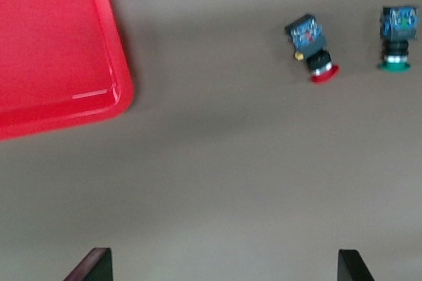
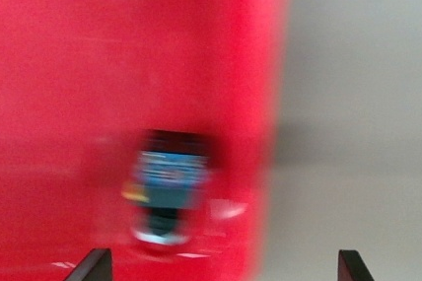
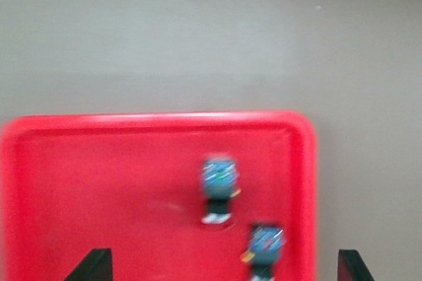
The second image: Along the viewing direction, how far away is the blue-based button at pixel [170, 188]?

0.227 m.

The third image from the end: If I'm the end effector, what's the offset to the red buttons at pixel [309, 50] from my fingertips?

Right: 0.078 m / up: 0.110 m / forward: 0.287 m.

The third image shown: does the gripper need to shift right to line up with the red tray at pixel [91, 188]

No.

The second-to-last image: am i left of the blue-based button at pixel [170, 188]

No.

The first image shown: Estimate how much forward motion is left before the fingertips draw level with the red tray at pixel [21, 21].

0.241 m.

